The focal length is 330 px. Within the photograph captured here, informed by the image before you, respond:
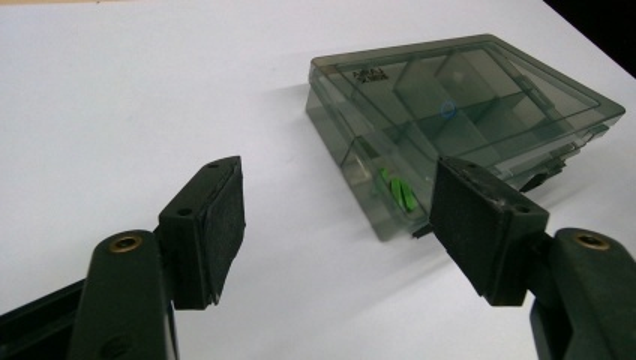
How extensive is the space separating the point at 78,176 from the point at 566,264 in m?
0.24

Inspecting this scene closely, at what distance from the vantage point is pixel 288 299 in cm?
18.7

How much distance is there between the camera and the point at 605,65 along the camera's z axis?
1.432 ft

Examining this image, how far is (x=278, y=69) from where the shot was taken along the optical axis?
0.29 metres

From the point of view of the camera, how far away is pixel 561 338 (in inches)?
2.44

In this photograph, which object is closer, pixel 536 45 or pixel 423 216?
pixel 423 216

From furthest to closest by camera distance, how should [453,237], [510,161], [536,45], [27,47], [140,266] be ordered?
[536,45]
[27,47]
[510,161]
[453,237]
[140,266]

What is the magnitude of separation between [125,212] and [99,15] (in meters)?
0.19

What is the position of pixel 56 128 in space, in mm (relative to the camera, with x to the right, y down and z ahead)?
(-169, -33, 209)

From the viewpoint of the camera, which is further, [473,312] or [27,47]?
[27,47]

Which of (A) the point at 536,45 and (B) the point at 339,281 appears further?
(A) the point at 536,45

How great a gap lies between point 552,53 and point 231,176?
49.4 cm

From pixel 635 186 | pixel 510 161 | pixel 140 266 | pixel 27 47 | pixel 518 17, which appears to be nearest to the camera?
pixel 140 266

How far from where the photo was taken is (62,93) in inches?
8.82

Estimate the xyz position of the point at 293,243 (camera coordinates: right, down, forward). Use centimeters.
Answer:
(-1.5, 4.1, 20.6)

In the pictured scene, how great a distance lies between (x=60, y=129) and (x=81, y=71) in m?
0.06

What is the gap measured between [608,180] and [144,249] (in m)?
0.40

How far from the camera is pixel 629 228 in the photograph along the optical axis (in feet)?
0.93

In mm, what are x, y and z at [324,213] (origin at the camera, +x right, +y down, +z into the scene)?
(6, 24, 223)

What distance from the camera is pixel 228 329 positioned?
17.2cm

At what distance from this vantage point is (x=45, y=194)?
0.19 meters

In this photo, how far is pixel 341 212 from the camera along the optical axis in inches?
8.91

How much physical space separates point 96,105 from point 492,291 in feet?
0.84
